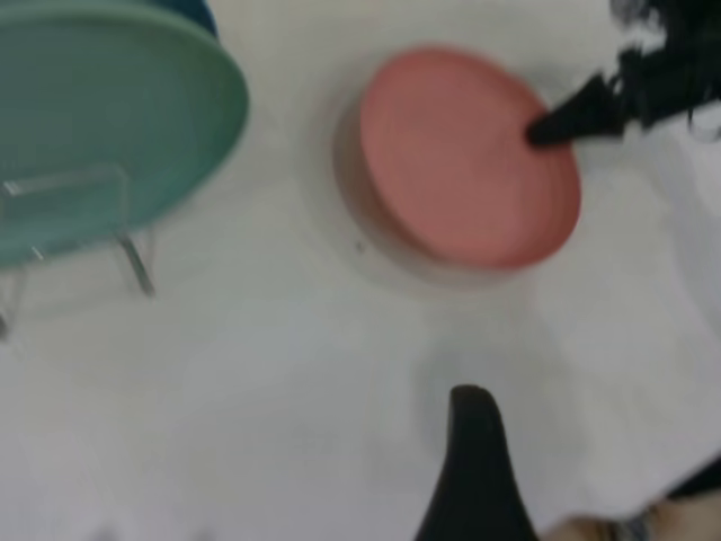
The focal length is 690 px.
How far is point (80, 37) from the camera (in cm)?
28.9
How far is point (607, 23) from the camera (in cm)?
73.9
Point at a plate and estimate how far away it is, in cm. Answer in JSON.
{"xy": [462, 158], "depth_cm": 54.6}
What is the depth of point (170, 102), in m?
0.350
